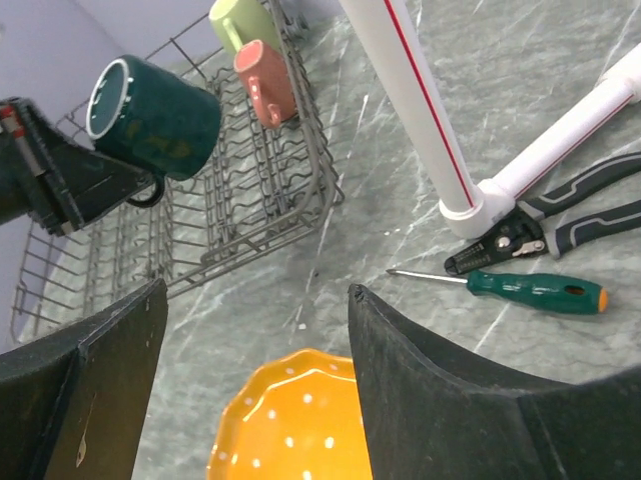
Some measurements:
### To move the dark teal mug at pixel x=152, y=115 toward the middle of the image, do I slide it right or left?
right

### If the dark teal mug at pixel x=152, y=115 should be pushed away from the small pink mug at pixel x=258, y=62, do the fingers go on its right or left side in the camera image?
right

